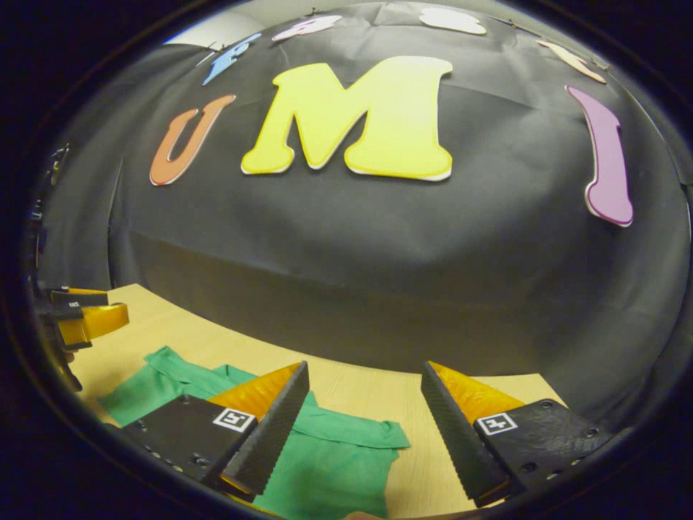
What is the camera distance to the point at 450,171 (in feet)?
0.88

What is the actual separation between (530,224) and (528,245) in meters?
0.03

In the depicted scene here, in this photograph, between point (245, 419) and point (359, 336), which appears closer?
point (245, 419)

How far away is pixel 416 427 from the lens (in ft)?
0.74

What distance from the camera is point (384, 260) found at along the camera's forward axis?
29.8cm

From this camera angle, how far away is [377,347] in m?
0.35

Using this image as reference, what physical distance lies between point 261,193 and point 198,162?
0.24 m

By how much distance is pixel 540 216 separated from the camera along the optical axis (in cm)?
22.4

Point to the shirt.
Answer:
(338, 463)

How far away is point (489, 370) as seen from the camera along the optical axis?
1.043ft

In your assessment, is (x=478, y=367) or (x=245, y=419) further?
(x=478, y=367)

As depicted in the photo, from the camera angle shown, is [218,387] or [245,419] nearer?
[245,419]

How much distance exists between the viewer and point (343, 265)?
0.32 meters

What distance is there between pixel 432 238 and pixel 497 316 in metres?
0.17

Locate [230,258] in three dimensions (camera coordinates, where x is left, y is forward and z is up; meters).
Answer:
(0.202, 0.367, 0.004)

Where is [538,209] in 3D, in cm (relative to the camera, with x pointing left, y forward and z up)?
(-25.3, 22.4, 8.2)

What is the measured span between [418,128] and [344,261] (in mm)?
248

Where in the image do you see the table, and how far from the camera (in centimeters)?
(375, 394), 30.3 centimeters

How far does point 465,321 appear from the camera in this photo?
29.4 cm

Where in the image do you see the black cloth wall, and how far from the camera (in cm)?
[411,260], 28.9 cm
